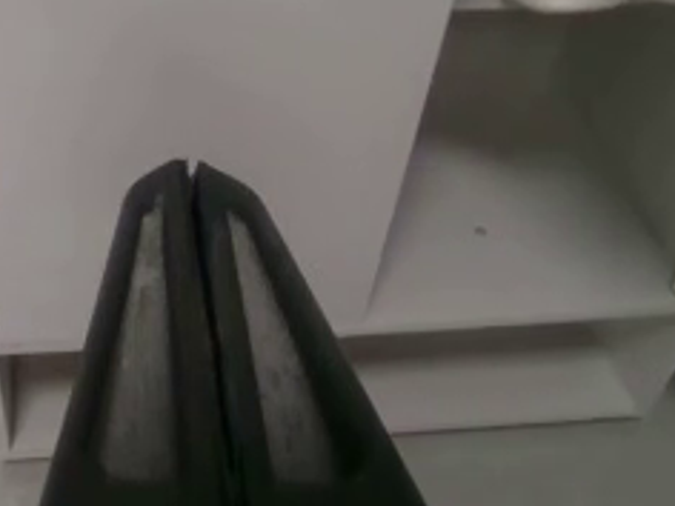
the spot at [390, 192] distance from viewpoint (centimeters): 64.4
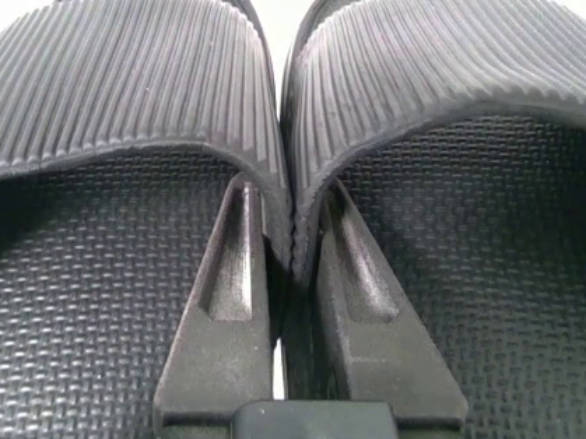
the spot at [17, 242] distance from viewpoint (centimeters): 10.2
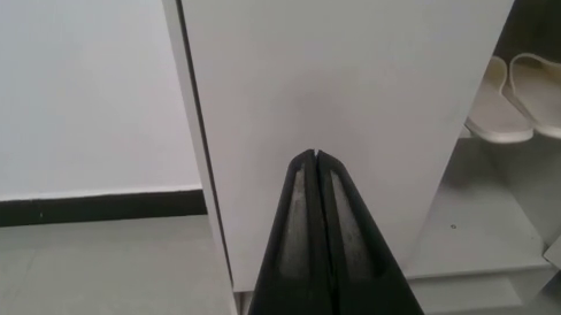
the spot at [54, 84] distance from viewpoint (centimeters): 67.4
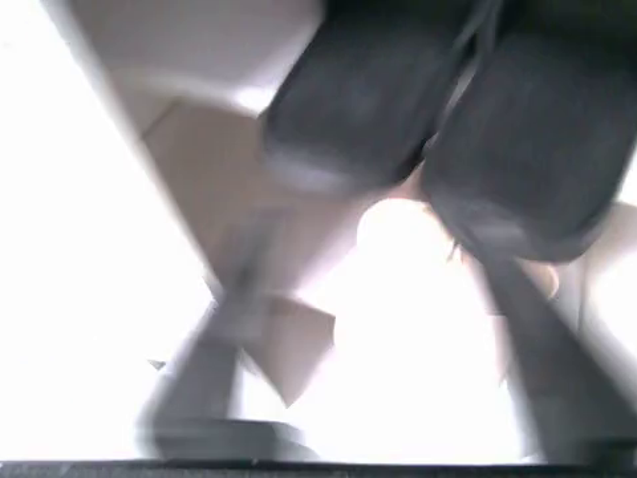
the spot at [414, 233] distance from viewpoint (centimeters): 42.4
